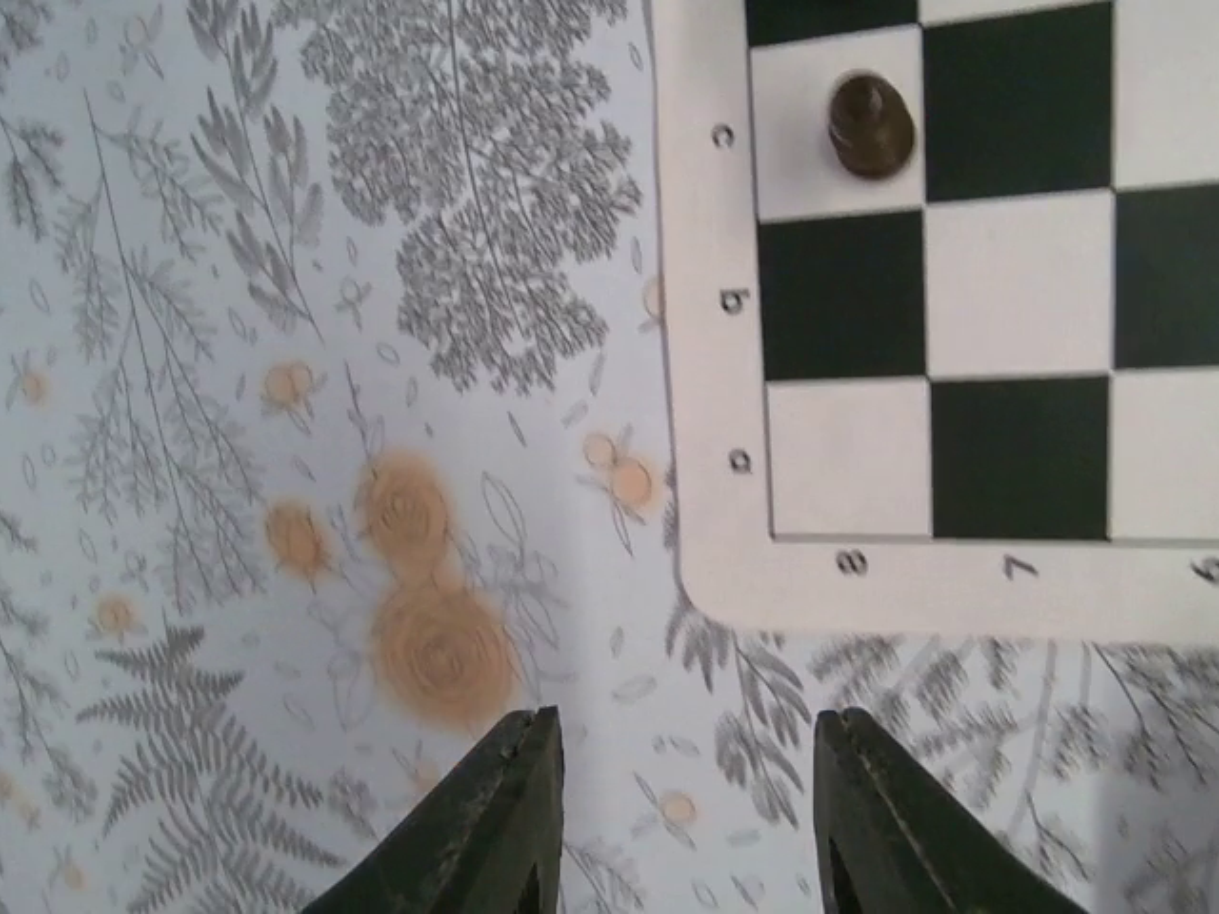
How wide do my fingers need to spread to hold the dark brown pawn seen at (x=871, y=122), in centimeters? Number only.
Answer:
1.6
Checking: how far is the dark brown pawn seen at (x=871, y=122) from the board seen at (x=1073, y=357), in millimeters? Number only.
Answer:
66
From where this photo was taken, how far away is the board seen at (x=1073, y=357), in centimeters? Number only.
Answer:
17.4
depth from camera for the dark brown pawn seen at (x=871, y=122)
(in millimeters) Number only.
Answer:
155
